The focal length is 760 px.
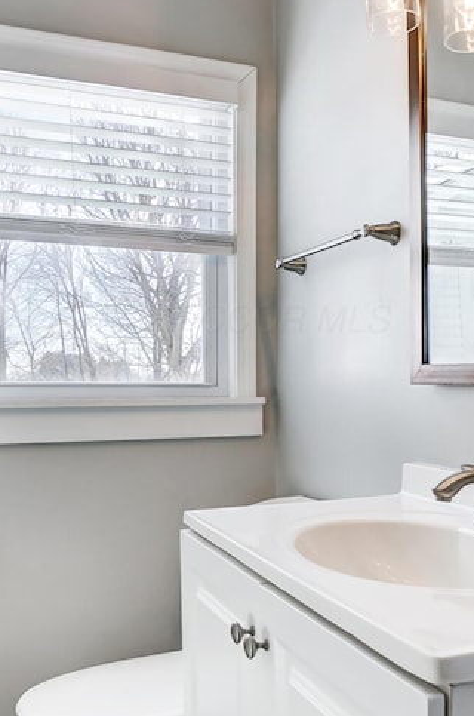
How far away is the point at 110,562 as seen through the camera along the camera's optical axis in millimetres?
2173

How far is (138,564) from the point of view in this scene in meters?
2.20

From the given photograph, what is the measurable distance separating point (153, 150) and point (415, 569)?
4.83ft

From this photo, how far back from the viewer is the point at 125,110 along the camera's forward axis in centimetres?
220

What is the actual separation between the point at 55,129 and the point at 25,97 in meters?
0.11

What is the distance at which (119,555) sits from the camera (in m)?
2.18

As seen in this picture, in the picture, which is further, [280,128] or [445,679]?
[280,128]

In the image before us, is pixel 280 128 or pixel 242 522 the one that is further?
pixel 280 128

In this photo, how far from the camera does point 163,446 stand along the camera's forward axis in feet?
7.26

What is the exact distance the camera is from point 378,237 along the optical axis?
5.43 ft

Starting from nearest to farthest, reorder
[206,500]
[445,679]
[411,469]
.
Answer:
[445,679] < [411,469] < [206,500]

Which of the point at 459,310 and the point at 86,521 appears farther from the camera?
the point at 86,521

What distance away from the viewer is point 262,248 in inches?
91.9

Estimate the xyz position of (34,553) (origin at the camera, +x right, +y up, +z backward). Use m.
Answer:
(-0.53, -0.52, -2.10)

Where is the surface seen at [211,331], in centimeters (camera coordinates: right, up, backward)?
(-7, 8, -232)

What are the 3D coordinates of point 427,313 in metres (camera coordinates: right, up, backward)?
(0.39, 0.09, -1.51)

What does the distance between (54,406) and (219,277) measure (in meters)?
0.62

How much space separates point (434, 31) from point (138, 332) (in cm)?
117

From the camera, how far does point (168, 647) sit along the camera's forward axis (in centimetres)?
222

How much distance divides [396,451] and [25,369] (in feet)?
3.42

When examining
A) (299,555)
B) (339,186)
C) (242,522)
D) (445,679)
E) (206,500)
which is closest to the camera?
(445,679)

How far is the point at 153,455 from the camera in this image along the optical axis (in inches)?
86.7

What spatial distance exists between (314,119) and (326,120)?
80 millimetres
